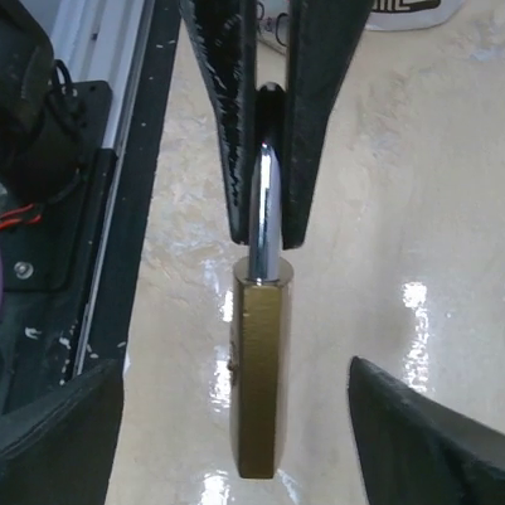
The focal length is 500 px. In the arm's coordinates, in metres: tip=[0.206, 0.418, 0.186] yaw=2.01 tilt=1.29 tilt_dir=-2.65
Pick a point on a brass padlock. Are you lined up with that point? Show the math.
Brass padlock: pixel (263, 276)
Going straight down, the gripper lands at: (285, 448)
Error right in the image: about 0.014 m, ignoring height (the point only appears left of the landing spot because of the viewpoint)
Error up in the image: about 0.011 m
Image right, in the arm's axes = (cos(yaw), sin(yaw)) = (cos(2.01), sin(2.01)) = (-0.425, 0.905)
Image up, in the arm's axes = (-sin(yaw), cos(yaw)) = (-0.905, -0.425)
Move = error right * image right + error up * image up = 0.014 * (-0.425, 0.905) + 0.011 * (-0.905, -0.425) = (-0.016, 0.008) m
Goal = tip + move = (0.206, 0.418) + (-0.016, 0.008) = (0.190, 0.426) m
Length of the move = sqrt((-0.016)^2 + 0.008^2) = 0.018 m
Lined up (within 0.02 m)? 0.018 < 0.02, so yes
